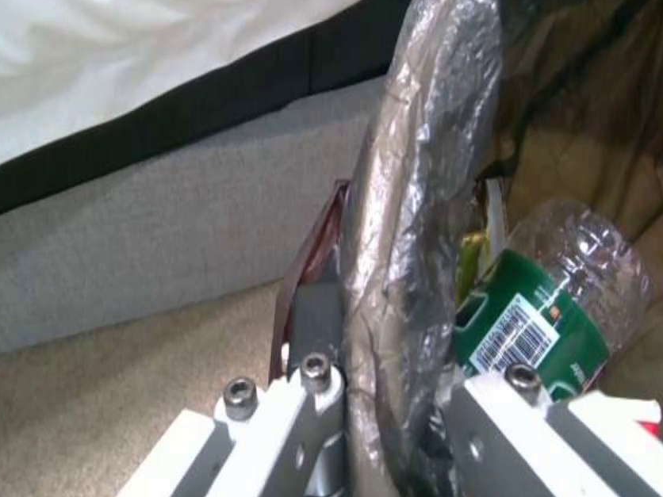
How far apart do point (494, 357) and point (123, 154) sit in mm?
294

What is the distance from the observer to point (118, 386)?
451 mm

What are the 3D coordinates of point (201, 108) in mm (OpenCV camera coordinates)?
(-106, -85, 312)

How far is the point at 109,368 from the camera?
460mm

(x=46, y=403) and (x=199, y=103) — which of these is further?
(x=46, y=403)

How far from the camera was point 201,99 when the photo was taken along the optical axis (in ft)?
1.00

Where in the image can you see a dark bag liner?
[409, 234]

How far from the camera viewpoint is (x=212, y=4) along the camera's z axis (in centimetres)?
23.7

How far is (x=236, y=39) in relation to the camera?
25.8 centimetres

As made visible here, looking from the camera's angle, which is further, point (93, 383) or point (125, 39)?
point (93, 383)

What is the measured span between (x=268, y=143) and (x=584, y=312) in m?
0.30

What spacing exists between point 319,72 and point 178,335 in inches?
12.26

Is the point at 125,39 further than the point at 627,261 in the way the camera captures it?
Yes

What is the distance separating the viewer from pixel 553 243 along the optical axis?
164 mm

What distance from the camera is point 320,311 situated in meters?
0.12

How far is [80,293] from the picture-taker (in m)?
0.41

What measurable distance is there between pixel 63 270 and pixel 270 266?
9.05 inches

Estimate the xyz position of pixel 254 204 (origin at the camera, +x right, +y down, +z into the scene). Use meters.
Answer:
(-0.085, -0.036, 0.424)

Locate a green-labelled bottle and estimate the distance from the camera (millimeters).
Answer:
(545,319), 153 millimeters
